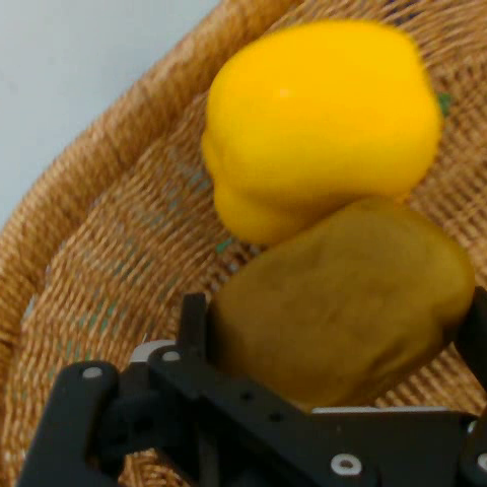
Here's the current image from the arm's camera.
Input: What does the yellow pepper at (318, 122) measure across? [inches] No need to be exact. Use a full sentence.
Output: The estimated width of the yellow pepper at (318, 122) is 3 inches.
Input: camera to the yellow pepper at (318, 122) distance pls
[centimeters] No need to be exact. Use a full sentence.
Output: In camera coordinates, the yellow pepper at (318, 122) has a depth of 18 centimeters.
